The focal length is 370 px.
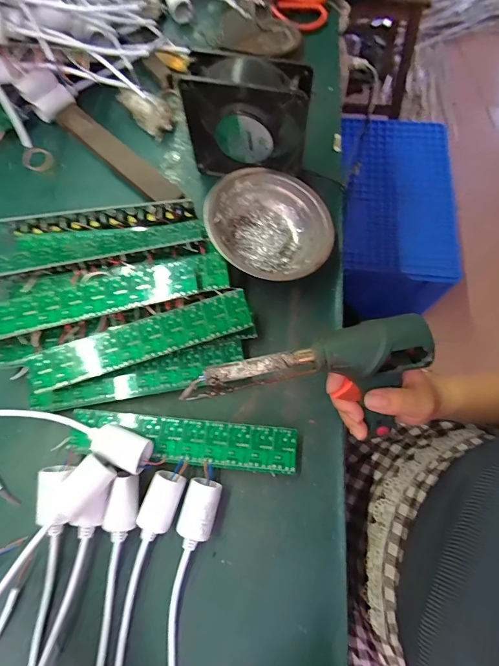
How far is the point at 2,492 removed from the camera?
331 mm

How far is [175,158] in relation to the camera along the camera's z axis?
447 millimetres

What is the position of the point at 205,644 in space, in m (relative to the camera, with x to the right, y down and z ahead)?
(-0.036, 0.253, 0.298)

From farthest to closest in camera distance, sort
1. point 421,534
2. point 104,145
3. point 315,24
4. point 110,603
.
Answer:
point 315,24, point 104,145, point 421,534, point 110,603

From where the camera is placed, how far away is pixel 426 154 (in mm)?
1017

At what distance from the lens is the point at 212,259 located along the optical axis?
0.355 meters

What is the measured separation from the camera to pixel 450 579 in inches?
12.80

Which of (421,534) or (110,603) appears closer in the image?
(110,603)

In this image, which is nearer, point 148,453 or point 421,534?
point 148,453

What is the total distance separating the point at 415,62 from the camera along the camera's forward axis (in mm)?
1444

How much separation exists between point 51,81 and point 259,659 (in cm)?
62.9

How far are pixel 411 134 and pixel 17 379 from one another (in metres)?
1.144

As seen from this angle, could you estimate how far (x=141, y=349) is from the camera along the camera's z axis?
33.4 centimetres

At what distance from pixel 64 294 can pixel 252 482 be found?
9.47 inches

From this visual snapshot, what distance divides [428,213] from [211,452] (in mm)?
936

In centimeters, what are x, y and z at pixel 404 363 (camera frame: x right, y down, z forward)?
(12.1, 2.4, 28.5)

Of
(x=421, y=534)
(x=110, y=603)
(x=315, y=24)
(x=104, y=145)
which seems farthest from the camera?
(x=315, y=24)

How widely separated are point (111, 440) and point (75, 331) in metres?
0.110

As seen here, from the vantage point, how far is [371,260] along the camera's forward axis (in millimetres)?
927

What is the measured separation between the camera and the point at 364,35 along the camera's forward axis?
1.364m

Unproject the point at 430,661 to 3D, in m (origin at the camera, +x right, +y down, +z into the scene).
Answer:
(0.142, 0.257, 0.287)

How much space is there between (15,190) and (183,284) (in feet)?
0.916

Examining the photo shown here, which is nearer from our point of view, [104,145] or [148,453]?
[148,453]
